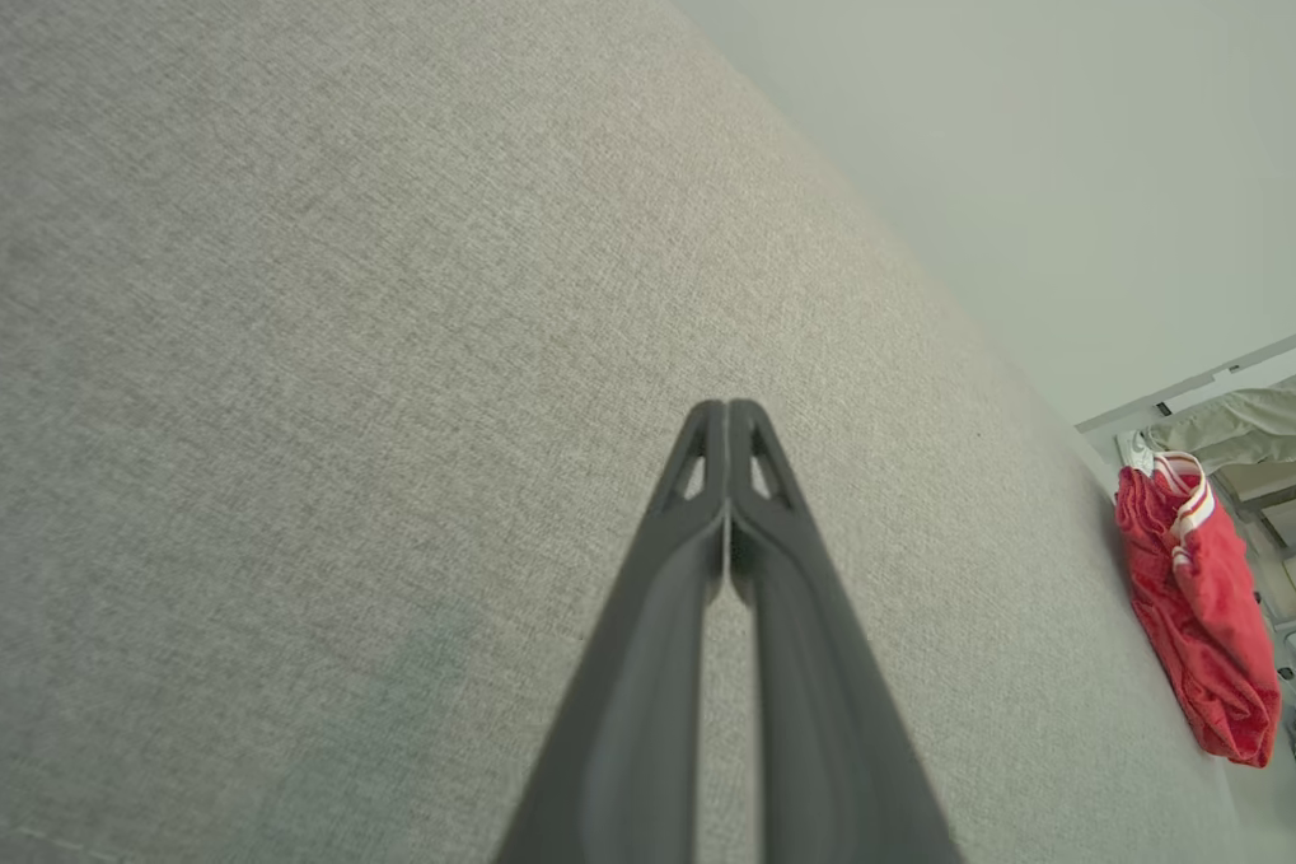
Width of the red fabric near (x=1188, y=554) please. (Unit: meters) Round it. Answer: I'd say 0.08 meters.
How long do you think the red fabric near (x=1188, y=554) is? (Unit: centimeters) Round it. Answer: My estimate is 22 centimeters.
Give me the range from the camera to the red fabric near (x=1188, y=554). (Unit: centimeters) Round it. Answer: It's about 41 centimeters away.
